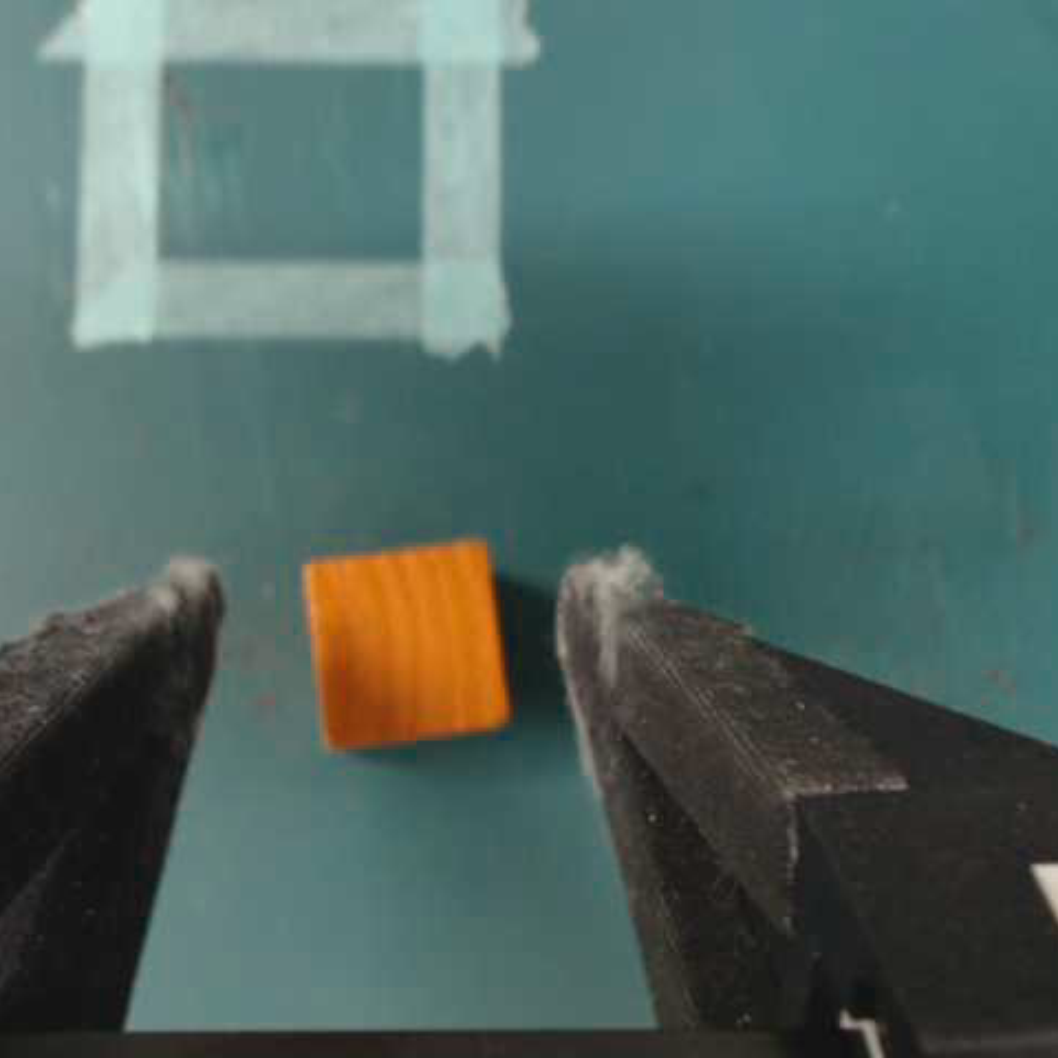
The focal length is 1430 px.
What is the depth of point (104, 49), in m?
0.236
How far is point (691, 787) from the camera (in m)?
0.124
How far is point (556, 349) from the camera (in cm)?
22.9
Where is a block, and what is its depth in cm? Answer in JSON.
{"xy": [406, 644], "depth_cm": 18.5}
